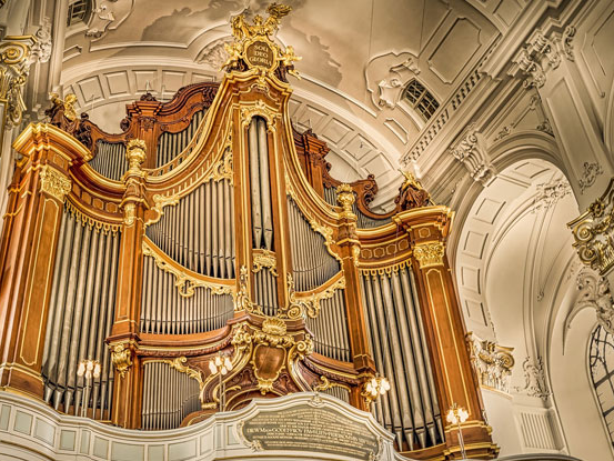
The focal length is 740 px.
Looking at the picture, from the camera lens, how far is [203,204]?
1174cm

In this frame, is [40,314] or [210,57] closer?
[40,314]

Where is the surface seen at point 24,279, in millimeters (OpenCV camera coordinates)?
(-3589, 622, 9268)

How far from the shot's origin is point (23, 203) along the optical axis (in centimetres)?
1019

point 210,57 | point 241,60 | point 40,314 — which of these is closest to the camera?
point 40,314

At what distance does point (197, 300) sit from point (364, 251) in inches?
149

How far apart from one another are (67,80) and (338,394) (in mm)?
8021

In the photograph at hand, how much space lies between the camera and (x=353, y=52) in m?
15.3

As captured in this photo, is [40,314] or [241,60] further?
[241,60]

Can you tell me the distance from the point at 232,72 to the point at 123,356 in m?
5.69

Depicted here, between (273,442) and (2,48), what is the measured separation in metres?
5.10

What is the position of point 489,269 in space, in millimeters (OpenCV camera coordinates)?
(3713, 795, 15449)

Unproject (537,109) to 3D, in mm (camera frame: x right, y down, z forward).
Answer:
(3860, -2028, 12711)

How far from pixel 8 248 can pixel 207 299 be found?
281 cm

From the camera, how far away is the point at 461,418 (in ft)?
34.2

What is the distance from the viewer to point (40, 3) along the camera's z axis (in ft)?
37.2

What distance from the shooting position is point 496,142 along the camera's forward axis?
13.6 metres

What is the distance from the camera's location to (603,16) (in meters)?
11.3

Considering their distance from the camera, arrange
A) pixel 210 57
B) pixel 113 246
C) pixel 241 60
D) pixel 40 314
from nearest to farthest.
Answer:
pixel 40 314, pixel 113 246, pixel 241 60, pixel 210 57

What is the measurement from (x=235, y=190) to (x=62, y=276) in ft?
10.2

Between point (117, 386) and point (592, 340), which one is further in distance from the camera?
point (592, 340)

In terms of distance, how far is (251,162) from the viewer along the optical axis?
12045mm

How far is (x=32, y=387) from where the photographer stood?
27.7ft
